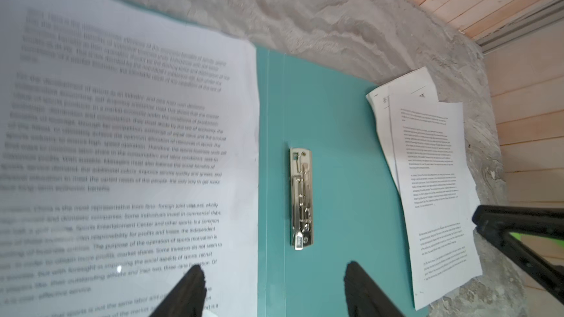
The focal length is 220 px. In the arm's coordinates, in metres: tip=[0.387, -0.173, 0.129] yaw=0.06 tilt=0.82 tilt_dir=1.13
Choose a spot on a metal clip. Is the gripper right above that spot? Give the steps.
Metal clip: at (301, 174)
Spot straight below the gripper: (212, 241)
Gap right in the picture ≈ 0.092 m
Gap up in the picture ≈ 0.058 m
Picture right, in the arm's axes = (cos(yaw), sin(yaw)) = (cos(0.06), sin(0.06)) = (0.998, 0.060)
Picture up, in the arm's axes = (-sin(yaw), cos(yaw)) = (-0.060, 0.998)
Move = gap right × picture right + gap up × picture up = 0.092 × (0.998, 0.060) + 0.058 × (-0.060, 0.998) = (0.088, 0.063) m
Goal = tip + move = (0.387, -0.173) + (0.088, 0.063) = (0.475, -0.110) m
Length of the move = √(0.088² + 0.063²) = 0.108 m
Lined up (within 0.02 m)? 0.108 ≥ 0.02, so no
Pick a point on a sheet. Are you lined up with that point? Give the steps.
Sheet: at (427, 123)
Spot straight below the gripper: (212, 241)
Gap right in the picture ≈ 0.366 m
Gap up in the picture ≈ 0.159 m
Picture right, in the arm's axes = (cos(yaw), sin(yaw)) = (cos(0.06), sin(0.06)) = (0.998, 0.060)
Picture up, in the arm's axes = (-sin(yaw), cos(yaw)) = (-0.060, 0.998)
Move = gap right × picture right + gap up × picture up = 0.366 × (0.998, 0.060) + 0.159 × (-0.060, 0.998) = (0.356, 0.181) m
Goal = tip + move = (0.387, -0.173) + (0.356, 0.181) = (0.743, 0.008) m
Length of the move = √(0.356² + 0.181²) = 0.399 m
Lined up (within 0.02 m)? 0.399 ≥ 0.02, so no
